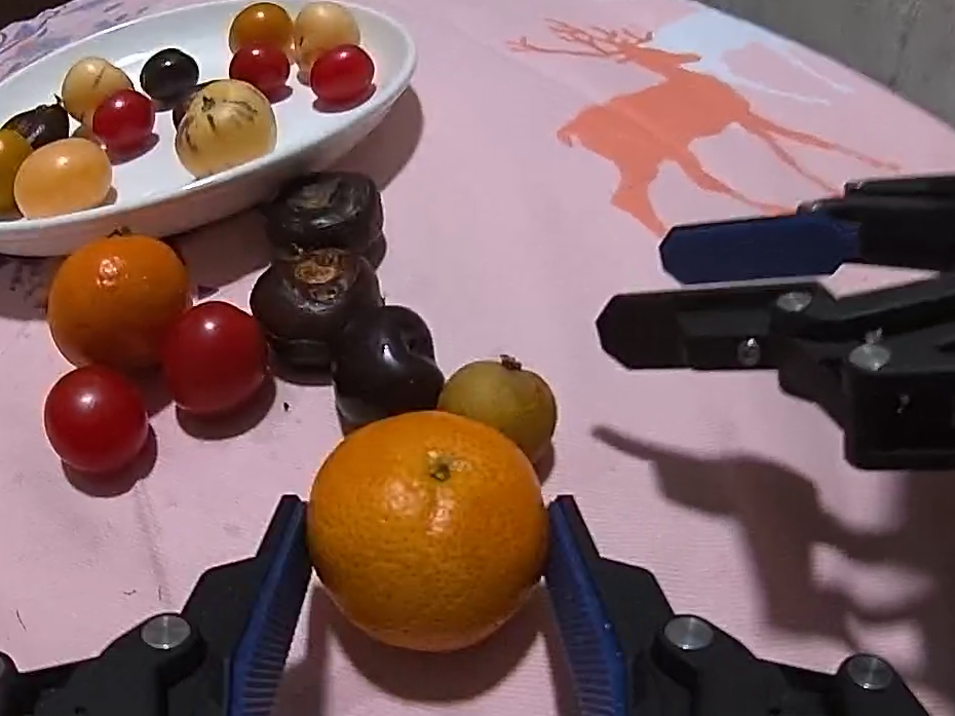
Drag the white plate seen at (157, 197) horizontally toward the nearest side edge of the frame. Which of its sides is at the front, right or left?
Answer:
left
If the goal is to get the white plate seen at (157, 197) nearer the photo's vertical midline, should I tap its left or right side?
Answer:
left
